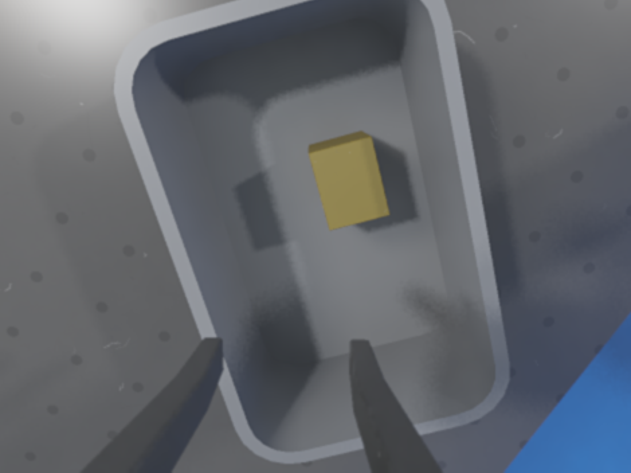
left or right of the gripper, the block? To center on the block, the arm must translate right.
If I want the fingers aimed exactly at the spot at 114,203, how do I shift them without going forward? To center the spot at 114,203 on the tool axis, the gripper moves 12 cm left and 1 cm up.
Next target the spot at 61,434: what gripper-frame move gets the fingertips there? Relative to the jaws and in their own frame, the spot at 61,434 is 18 cm left, 16 cm down and 17 cm forward.
